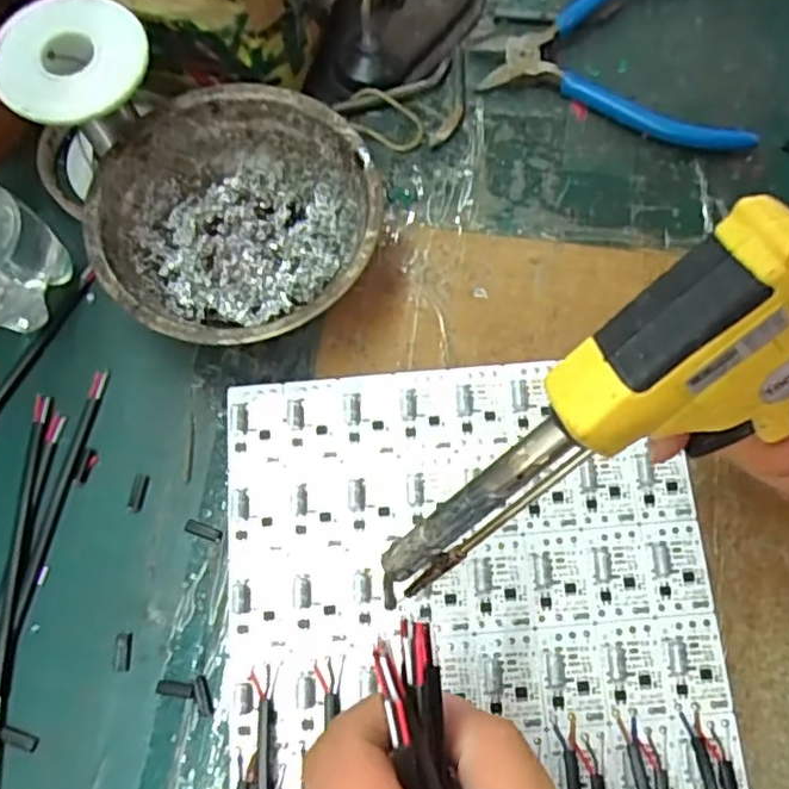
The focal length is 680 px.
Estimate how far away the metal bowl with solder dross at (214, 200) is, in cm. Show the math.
Edge pixels: (83, 213), (384, 213)
Actual span ≈ 14.0 cm
Apparent span = 384 - 83 = 301 px
Depth = focal length * actual span / apparent span = 680 * 14.0 / 301 = 31.6 cm
